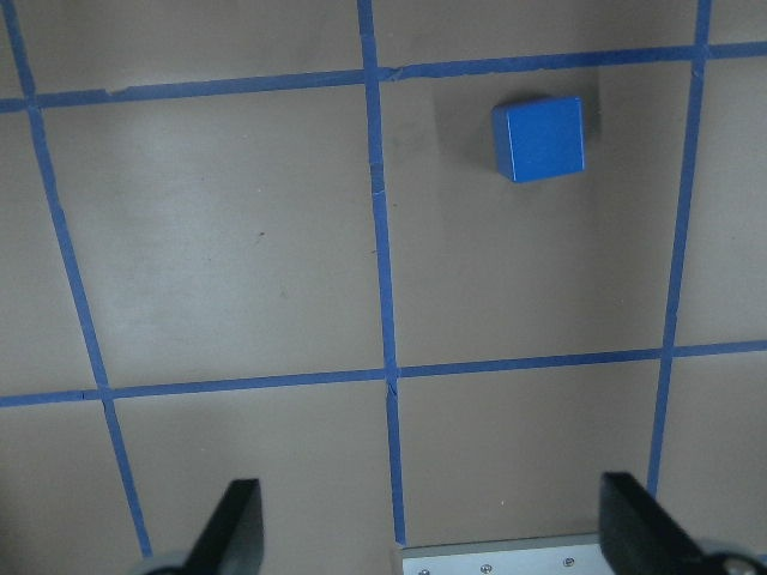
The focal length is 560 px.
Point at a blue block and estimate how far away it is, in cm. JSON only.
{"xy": [539, 134], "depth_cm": 36.4}
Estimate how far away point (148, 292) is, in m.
0.444
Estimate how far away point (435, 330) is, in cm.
46.2
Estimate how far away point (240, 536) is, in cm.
12.5
